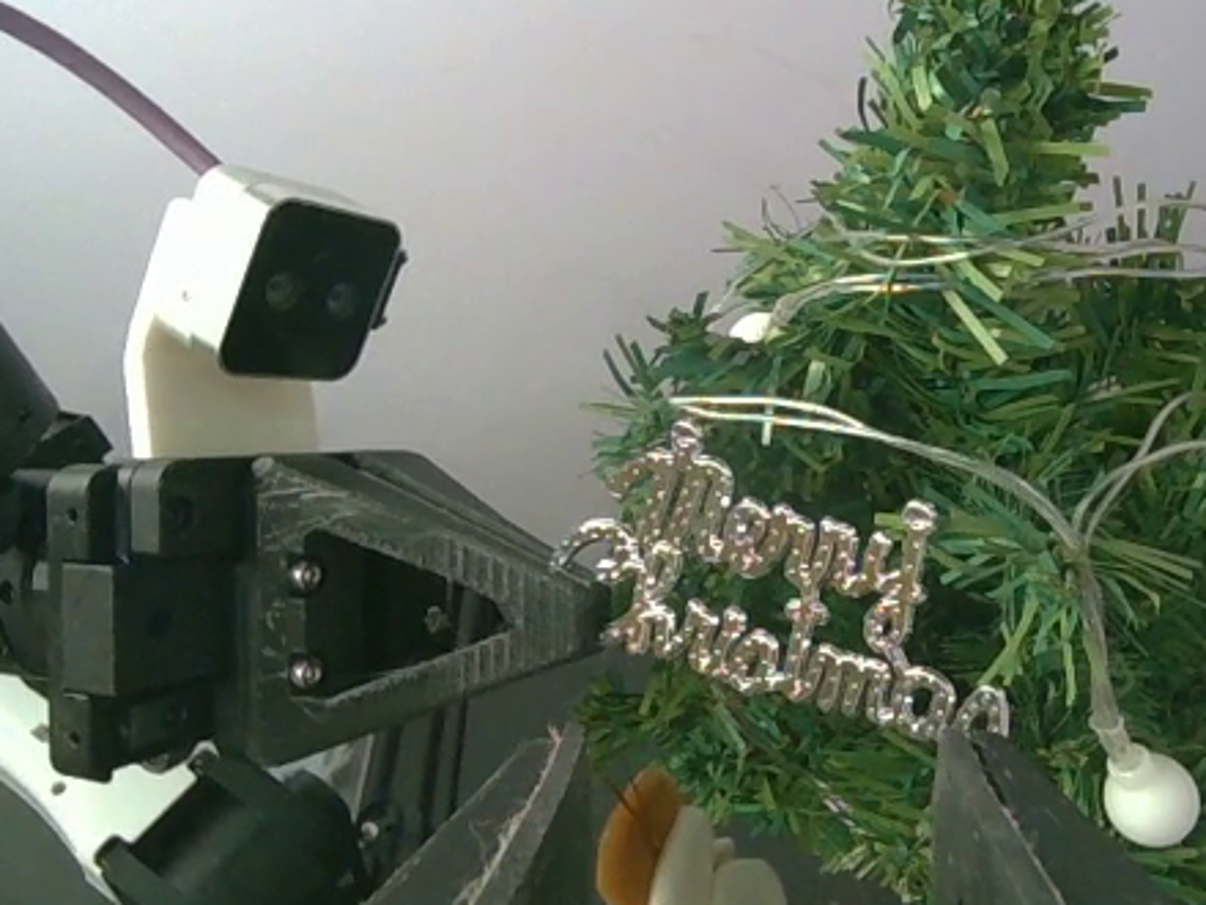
Could you estimate how far the white bead seen at (x=1147, y=796) is from the camera? A rough figure will do. Don't use digits. Answer: One hundred eighty millimetres.
how wide would u say the white bead seen at (x=1147, y=796) is
A rough figure will do. Don't use digits. Answer: Fifteen millimetres.
